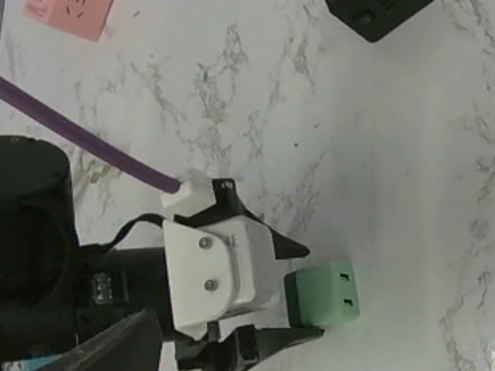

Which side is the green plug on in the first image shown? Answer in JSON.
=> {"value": "right"}
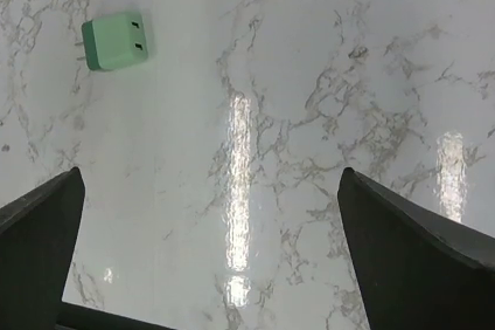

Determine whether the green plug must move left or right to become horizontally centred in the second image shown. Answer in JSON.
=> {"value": "right"}
